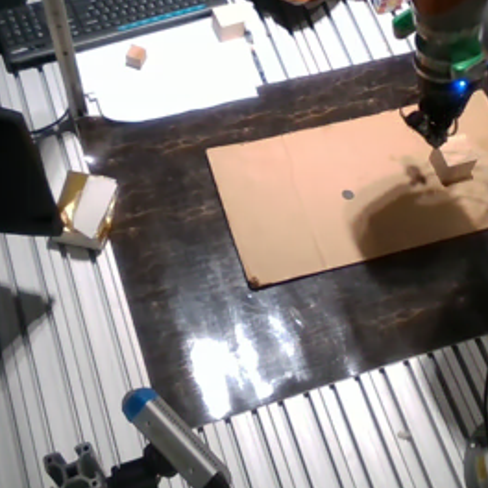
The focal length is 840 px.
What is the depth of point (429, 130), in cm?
128.7
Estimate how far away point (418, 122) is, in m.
1.252
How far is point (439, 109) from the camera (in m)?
1.266
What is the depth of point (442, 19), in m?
1.086
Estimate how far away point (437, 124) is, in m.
1.296
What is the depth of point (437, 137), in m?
1.331
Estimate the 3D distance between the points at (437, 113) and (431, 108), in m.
0.025
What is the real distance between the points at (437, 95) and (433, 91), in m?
0.008
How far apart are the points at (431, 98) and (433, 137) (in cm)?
10.4
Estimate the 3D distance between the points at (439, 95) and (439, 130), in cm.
9.6
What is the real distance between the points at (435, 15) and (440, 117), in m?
0.220
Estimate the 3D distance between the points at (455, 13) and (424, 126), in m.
0.229
